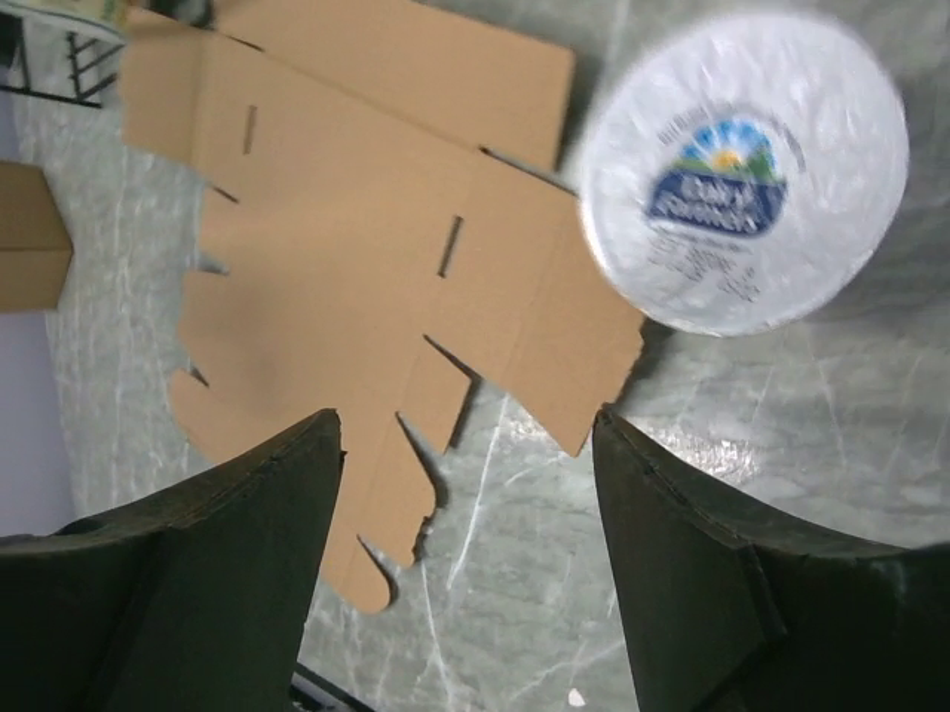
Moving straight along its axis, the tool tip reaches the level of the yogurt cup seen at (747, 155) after 4 cm.
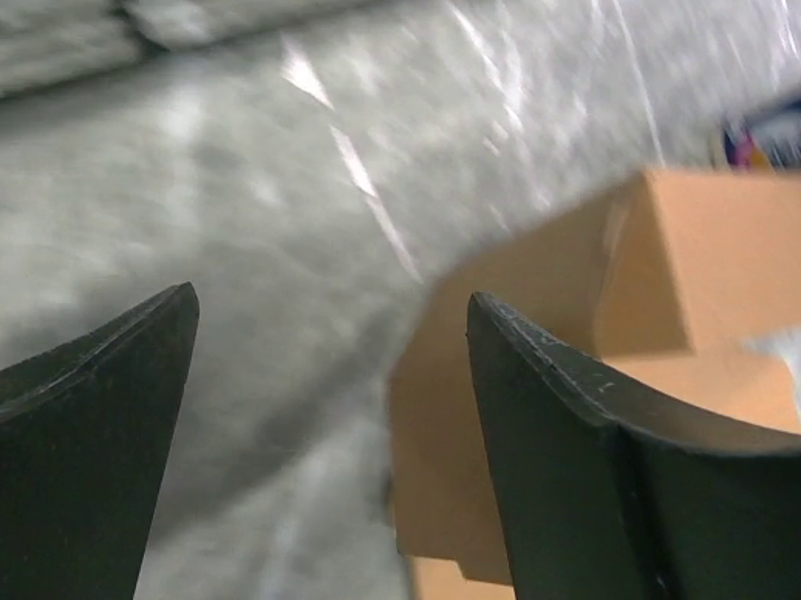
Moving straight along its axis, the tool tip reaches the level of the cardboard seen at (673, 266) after 1 cm.
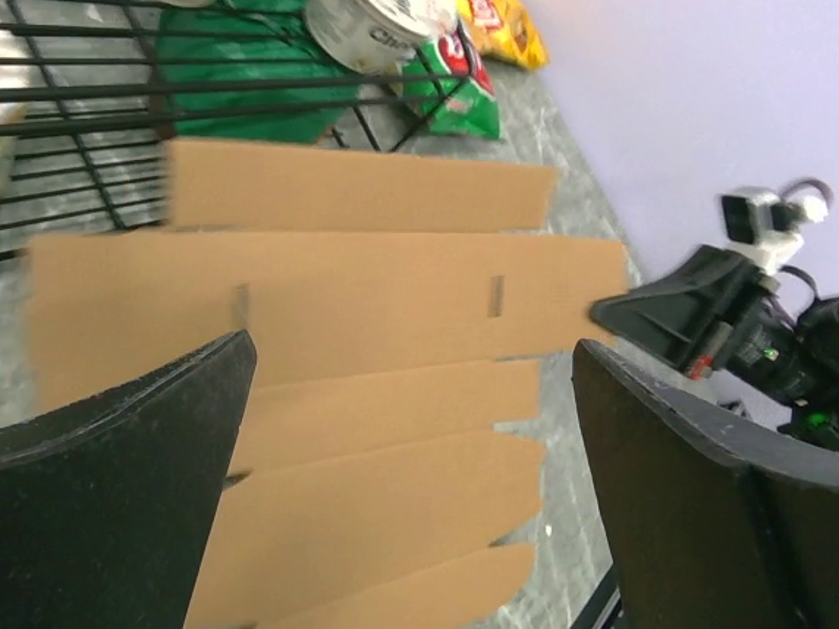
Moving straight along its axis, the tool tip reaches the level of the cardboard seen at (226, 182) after 15 cm.
